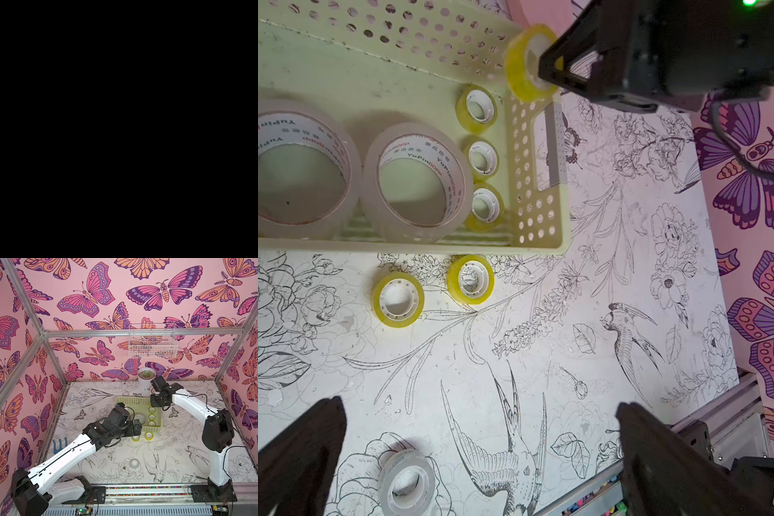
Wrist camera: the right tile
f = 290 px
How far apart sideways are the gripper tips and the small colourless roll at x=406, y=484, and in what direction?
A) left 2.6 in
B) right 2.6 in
A
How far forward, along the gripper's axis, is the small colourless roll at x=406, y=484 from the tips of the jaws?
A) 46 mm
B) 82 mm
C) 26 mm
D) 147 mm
B
